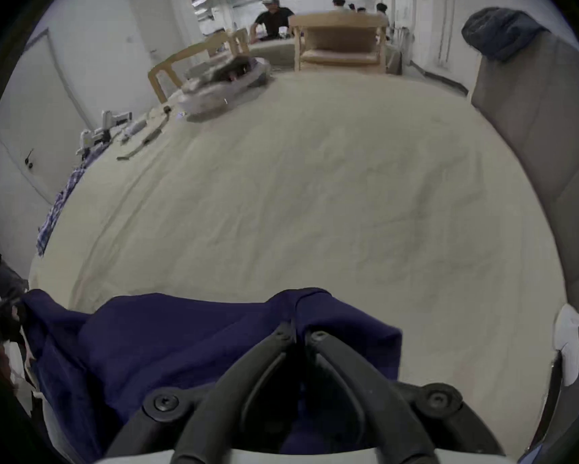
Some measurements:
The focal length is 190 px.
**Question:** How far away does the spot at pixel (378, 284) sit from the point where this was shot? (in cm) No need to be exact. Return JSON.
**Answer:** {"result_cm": 16}

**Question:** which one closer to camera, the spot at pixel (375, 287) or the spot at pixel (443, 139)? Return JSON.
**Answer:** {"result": "spot at pixel (375, 287)"}

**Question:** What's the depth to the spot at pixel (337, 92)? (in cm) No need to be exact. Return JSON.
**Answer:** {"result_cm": 37}

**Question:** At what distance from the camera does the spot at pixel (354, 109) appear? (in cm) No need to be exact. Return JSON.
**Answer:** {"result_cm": 32}

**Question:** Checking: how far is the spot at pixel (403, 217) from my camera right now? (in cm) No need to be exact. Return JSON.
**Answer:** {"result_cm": 19}

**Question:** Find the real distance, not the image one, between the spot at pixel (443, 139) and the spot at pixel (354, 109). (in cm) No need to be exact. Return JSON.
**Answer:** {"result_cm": 18}

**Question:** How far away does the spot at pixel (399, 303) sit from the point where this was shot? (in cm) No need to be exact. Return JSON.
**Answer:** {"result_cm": 15}

